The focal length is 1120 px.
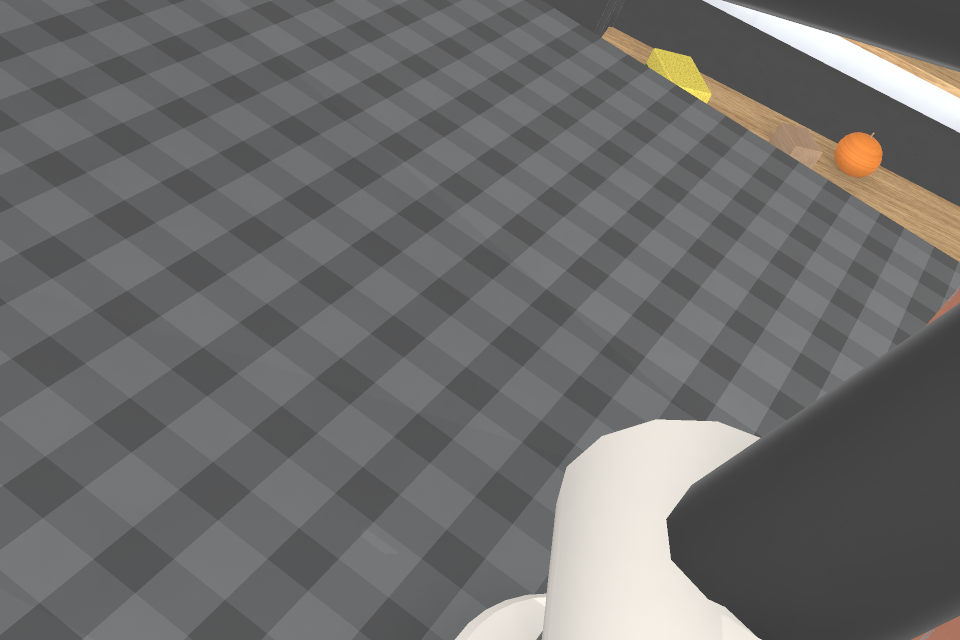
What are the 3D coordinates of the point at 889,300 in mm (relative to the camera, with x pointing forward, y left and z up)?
(829, -304, 14)

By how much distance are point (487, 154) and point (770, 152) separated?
0.286m

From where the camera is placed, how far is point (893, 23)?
23.2cm

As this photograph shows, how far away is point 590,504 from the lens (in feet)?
1.272

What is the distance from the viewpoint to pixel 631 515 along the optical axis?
1.217ft

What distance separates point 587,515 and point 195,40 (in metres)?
0.500

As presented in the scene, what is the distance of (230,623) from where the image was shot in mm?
455

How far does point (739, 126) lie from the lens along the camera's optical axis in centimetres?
94.9

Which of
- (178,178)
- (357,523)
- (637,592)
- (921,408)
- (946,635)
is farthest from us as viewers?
(178,178)

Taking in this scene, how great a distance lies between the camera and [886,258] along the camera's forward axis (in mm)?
874

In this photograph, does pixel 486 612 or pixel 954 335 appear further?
pixel 486 612

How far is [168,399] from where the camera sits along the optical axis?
525mm

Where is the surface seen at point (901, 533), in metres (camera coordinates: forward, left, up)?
(0.300, -0.113, -0.057)

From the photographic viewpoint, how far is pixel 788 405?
69.2 centimetres

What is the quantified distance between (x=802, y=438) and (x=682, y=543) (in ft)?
0.170

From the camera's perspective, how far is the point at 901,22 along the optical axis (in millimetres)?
231

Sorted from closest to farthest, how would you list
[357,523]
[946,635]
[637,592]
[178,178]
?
[637,592] → [946,635] → [357,523] → [178,178]

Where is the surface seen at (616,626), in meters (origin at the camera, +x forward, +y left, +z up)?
(0.339, -0.041, -0.093)

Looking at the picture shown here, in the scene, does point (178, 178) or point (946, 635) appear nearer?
point (946, 635)

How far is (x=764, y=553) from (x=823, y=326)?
476 mm

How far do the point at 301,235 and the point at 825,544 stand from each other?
0.402 m

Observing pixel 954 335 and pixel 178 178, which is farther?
pixel 178 178

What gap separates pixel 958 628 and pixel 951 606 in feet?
0.539
